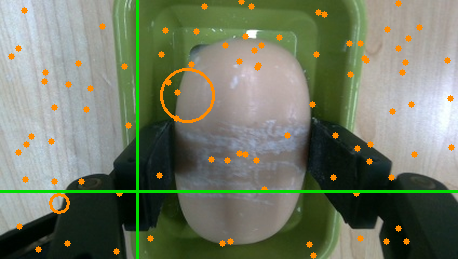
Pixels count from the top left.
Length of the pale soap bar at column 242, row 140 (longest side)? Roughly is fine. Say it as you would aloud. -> Seven centimetres.
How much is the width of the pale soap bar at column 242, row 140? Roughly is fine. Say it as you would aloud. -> Five centimetres.
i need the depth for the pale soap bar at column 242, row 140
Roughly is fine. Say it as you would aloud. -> Eight centimetres.
